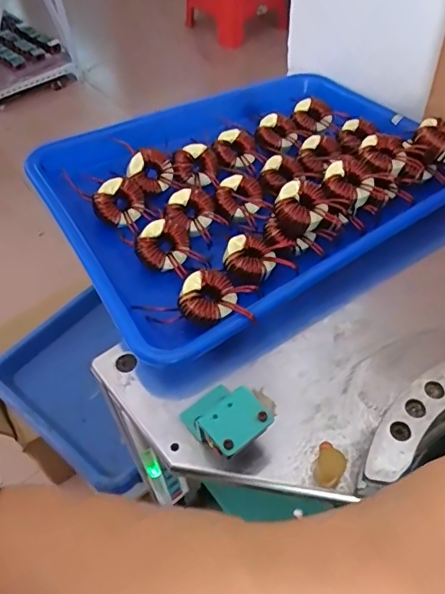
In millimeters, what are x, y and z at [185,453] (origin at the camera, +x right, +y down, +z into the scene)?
(-23, 95, 315)

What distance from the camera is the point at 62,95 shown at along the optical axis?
97.61 inches

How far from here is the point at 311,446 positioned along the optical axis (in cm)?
31.5

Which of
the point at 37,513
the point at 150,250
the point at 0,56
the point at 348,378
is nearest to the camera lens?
the point at 37,513

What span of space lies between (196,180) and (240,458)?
242mm

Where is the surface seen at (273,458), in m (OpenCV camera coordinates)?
(0.031, 0.098, 0.315)

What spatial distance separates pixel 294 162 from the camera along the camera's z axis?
0.45 m

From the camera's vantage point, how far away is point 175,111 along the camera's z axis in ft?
1.59

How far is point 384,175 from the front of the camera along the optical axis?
0.40 m

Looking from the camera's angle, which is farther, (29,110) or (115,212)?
(29,110)

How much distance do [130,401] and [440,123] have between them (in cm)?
33.7

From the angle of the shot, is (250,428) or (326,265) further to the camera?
(326,265)

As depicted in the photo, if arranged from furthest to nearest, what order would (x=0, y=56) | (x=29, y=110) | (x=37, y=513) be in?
(x=29, y=110)
(x=0, y=56)
(x=37, y=513)

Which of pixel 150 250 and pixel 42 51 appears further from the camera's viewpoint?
pixel 42 51

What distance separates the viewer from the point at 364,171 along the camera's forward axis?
0.40 m

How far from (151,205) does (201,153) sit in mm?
70

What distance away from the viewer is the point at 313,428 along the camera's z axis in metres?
0.32

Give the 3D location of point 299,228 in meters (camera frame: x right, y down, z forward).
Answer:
(0.057, -0.051, 0.379)

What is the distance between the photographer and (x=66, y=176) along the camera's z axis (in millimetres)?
431

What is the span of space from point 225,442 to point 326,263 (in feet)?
0.49

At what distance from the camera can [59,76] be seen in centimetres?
238.6

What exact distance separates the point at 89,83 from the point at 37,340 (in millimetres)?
2244

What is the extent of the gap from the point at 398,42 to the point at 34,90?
7.109 feet
